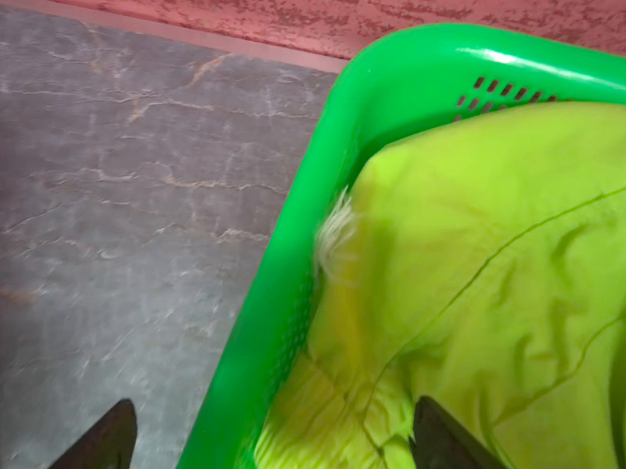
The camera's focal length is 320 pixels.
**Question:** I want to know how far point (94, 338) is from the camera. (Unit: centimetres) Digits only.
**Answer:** 20.0

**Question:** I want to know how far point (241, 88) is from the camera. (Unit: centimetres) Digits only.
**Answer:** 28.3

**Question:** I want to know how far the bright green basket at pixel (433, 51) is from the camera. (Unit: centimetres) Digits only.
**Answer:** 18.1

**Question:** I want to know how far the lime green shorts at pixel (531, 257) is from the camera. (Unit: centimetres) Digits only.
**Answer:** 18.3

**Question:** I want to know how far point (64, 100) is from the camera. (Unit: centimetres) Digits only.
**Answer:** 26.4

